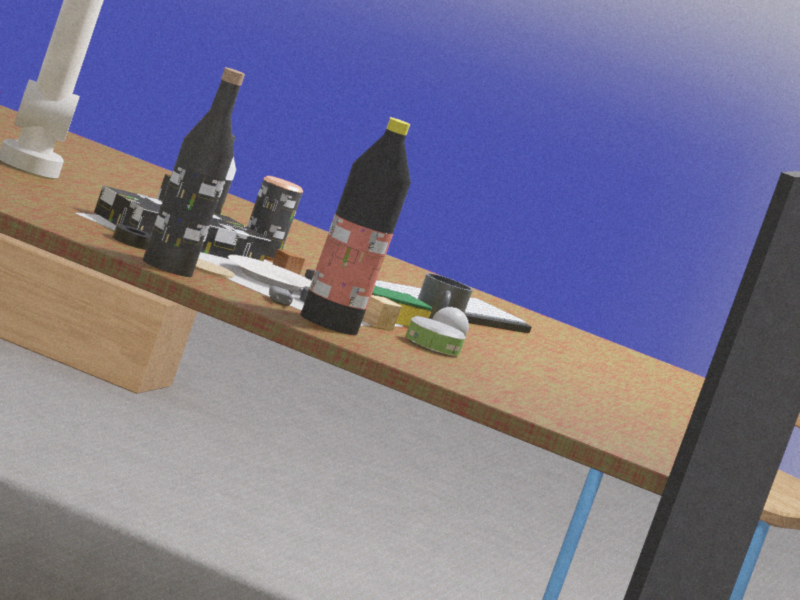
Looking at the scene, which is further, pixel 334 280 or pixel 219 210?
pixel 219 210

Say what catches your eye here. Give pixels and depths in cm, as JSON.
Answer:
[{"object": "block", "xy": [381, 313], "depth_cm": 454.4}]

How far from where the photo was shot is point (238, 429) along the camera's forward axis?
272.04 inches

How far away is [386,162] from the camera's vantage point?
4.357m

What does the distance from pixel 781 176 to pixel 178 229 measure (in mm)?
876

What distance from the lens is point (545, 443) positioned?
165.45 inches

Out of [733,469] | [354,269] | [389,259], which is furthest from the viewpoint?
[389,259]

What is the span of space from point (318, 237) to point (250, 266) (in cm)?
68.1

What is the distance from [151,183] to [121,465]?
3.414 ft

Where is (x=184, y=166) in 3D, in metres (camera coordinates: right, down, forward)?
(-0.307, -0.190, 4.372)

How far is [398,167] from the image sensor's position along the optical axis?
14.313 feet

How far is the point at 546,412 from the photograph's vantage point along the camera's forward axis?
4.332 meters

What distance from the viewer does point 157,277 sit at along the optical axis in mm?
4340

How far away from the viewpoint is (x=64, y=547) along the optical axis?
5374 mm

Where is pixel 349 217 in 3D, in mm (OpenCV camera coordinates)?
(-72, -117, 4364)

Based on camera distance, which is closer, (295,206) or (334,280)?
(334,280)

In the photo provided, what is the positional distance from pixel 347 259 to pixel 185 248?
233 millimetres

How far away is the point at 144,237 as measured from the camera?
450.6 cm
